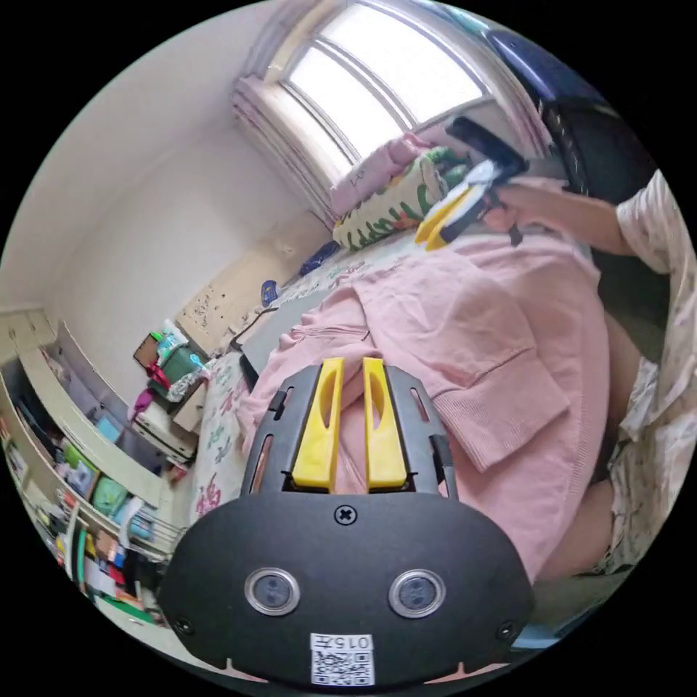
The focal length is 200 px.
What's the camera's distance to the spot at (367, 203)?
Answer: 1.21 meters
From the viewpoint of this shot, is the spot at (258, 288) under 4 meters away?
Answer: yes
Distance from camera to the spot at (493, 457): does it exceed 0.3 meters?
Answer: no
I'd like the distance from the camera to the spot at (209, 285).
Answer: 2.04 meters
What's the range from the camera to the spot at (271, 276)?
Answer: 2.38 meters
